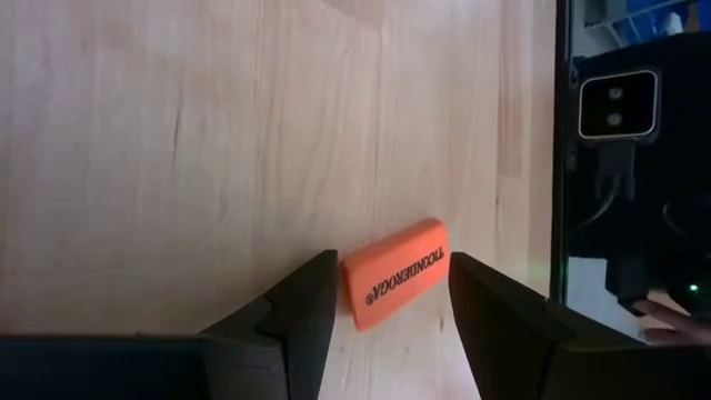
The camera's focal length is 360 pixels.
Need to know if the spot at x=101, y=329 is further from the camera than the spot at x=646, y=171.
no
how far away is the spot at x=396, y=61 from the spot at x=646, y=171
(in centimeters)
approx. 22.0 centimetres
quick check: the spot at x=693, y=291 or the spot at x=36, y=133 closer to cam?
the spot at x=36, y=133
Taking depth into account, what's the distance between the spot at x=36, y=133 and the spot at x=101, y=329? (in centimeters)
approx. 4.1 centimetres
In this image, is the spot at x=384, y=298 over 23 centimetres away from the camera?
no
